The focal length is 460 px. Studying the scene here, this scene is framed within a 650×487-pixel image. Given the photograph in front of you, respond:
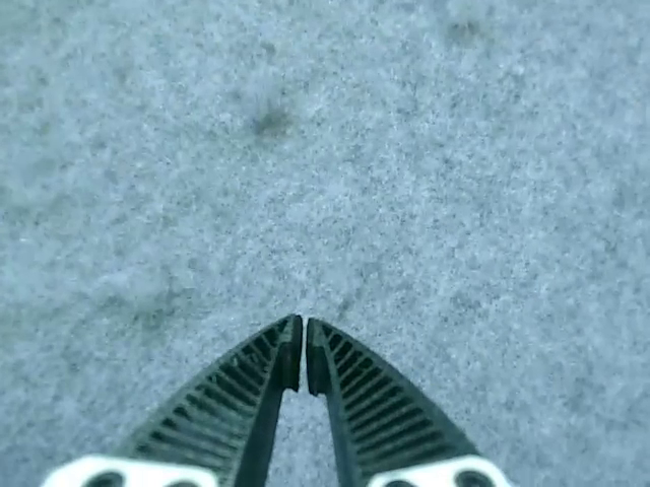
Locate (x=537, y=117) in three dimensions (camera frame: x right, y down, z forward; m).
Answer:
(0.084, -0.053, 0.191)

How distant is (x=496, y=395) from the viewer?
15.2cm

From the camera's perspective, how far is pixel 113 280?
0.519ft

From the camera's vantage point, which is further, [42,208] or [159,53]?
[159,53]

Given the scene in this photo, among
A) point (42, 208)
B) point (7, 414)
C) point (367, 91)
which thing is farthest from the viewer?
point (367, 91)

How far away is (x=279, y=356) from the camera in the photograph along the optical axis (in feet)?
0.358

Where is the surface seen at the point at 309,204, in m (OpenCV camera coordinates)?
(-0.010, -0.015, 0.173)

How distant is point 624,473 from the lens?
0.145m

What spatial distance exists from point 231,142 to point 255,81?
3.1 cm

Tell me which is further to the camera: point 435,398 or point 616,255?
point 616,255

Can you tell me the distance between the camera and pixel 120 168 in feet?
0.568

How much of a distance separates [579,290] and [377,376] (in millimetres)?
103

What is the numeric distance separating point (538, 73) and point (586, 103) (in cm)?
2.4

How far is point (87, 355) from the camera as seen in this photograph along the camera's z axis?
0.490 ft

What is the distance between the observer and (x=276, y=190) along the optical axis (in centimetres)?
17.4

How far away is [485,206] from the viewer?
17.6 cm

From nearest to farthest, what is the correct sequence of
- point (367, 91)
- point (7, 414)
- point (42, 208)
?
1. point (7, 414)
2. point (42, 208)
3. point (367, 91)

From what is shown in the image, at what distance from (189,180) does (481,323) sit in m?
0.119

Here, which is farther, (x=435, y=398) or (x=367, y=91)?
(x=367, y=91)

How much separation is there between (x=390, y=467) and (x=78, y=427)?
11.1 centimetres

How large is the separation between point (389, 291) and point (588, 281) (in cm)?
7.3

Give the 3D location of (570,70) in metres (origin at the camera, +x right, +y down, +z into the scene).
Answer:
(0.102, -0.076, 0.201)

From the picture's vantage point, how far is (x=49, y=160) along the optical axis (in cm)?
17.3
